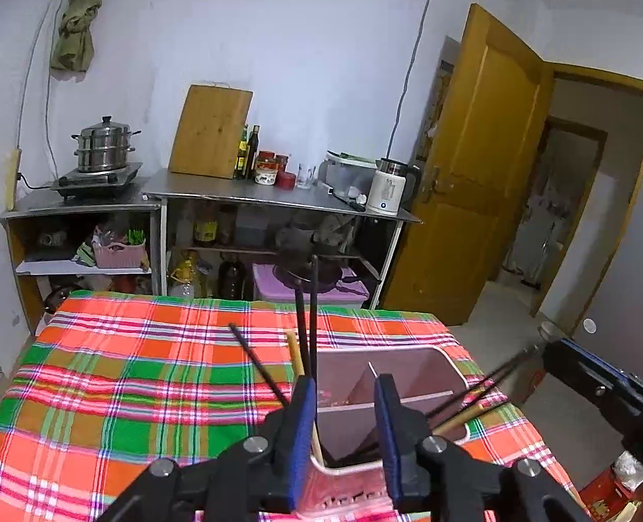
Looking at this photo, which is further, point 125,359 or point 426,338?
point 426,338

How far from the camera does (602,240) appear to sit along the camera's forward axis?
1926 mm

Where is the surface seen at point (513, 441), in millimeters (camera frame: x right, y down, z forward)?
(273, 250, 330)

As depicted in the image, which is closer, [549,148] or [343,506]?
[343,506]

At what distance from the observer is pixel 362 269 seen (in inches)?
67.27

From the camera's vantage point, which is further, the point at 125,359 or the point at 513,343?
the point at 513,343

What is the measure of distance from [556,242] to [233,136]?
3859 millimetres

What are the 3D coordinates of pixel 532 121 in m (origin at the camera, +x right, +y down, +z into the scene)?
(1.258, -0.920, 1.478)

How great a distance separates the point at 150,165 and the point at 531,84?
214.0 centimetres

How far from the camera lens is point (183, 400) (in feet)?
1.02

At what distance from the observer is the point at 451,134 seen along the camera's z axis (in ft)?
4.51

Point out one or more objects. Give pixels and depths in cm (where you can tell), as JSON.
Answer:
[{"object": "wooden door", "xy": [475, 167], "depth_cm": 150.4}, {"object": "pink utensil holder", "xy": [398, 370]}, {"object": "plaid tablecloth", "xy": [117, 412], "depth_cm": 26.8}]

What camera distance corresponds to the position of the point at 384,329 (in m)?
0.56

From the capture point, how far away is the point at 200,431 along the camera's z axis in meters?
0.28

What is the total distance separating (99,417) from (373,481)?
29.7 centimetres

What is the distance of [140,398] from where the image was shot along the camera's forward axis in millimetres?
296

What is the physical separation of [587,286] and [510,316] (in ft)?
2.73

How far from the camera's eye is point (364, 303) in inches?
62.02
